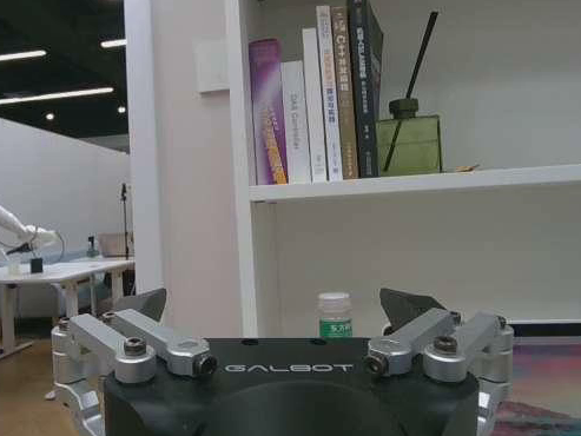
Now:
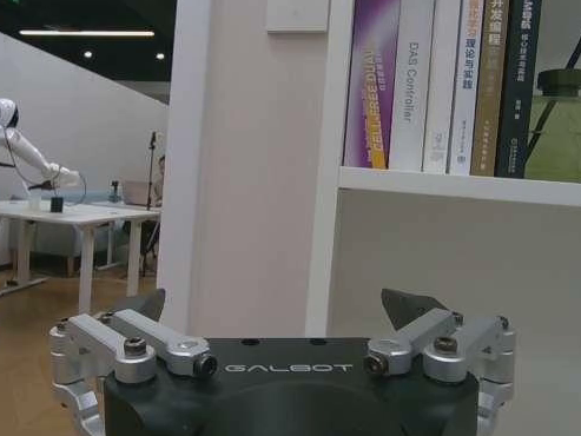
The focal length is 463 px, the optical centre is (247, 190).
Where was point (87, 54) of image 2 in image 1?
[49, 117]
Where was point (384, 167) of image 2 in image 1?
[286, 183]
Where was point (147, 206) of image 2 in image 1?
[126, 256]
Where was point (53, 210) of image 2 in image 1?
[33, 271]
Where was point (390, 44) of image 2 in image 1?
[278, 97]
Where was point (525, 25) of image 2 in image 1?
[362, 75]
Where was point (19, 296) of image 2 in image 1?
[7, 363]
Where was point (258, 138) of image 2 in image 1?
[203, 175]
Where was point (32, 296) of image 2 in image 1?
[20, 361]
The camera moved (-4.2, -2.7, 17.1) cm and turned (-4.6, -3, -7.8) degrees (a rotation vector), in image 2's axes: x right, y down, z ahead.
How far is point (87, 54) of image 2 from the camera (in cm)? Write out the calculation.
Match in image 1: (49, 117)
Lens distortion: small
Corrected for the turn = (49, 117) rotated by (4.6, 3, 7.8) degrees = (88, 56)
Parallax in y = 56 - 54 = 2 px, too small to triangulate
Depth ≈ 626.2 cm
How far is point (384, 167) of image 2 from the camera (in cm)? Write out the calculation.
Match in image 1: (286, 183)
Lens distortion: small
Corrected for the turn = (286, 183) rotated by (4.6, 3, 7.8) degrees = (314, 153)
Parallax in x = 314 - 384 = -70 px
Pixels from centre = 314 - 247 = 67 px
Depth = (focal length × move right - pixels from centre × move ahead) / parallax = (463 × (-4.2) - 67 × 17.1) / (-70) = (-1944.6 - 1145.7) / (-70) = -3090.3 / (-70) = 44.1 cm
